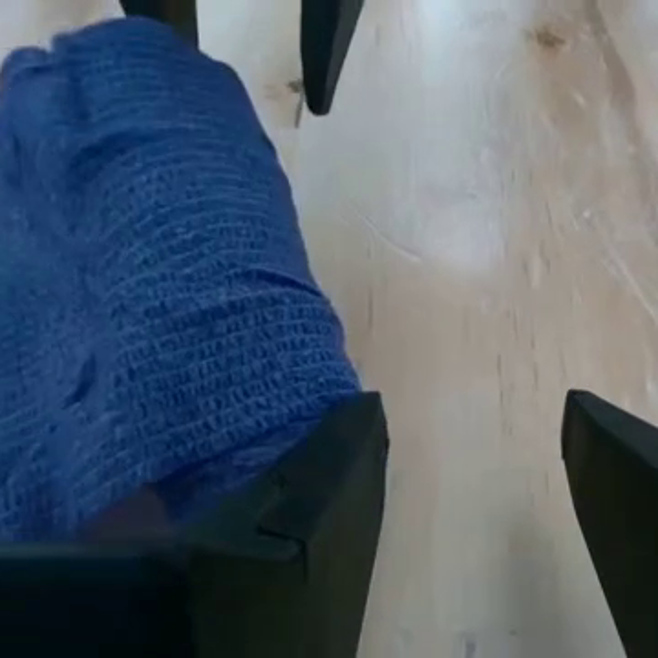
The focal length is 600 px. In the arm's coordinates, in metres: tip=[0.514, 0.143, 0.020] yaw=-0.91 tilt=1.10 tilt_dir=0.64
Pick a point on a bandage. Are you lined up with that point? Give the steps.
Bandage: at (110, 311)
Spot straight below the gripper: (462, 488)
Offset right in the image ~ -0.062 m
Offset up in the image ~ 0.008 m
Image right, in the arm's axes = (cos(yaw), sin(yaw)) = (cos(-0.91), sin(-0.91)) = (0.614, -0.790)
Image up, in the arm's axes = (-sin(yaw), cos(yaw)) = (0.790, 0.614)
Move = offset right * image right + offset up * image up = -0.062 * (0.614, -0.790) + 0.008 * (0.790, 0.614) = (-0.032, 0.054) m
Goal = tip + move = (0.514, 0.143) + (-0.032, 0.054) = (0.482, 0.197) m
Distance to move = sqrt((-0.032)**2 + 0.054**2) = 0.063 m
Lined up (within 0.02 m)? 0.063 >= 0.02, so no
